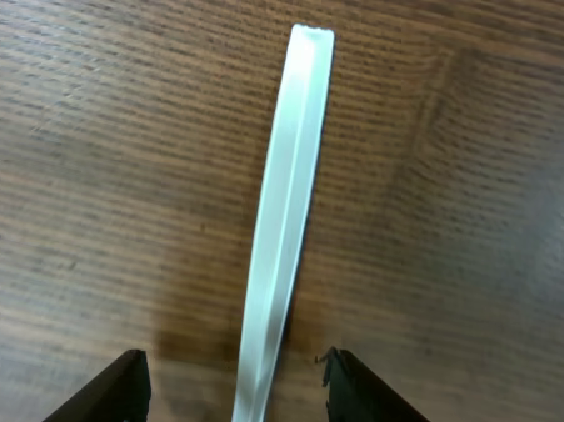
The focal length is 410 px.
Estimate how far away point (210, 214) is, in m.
0.10
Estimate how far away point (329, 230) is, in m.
0.10
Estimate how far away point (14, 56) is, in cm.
8.7
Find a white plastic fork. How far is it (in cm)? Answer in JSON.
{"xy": [293, 155], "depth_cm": 9.1}
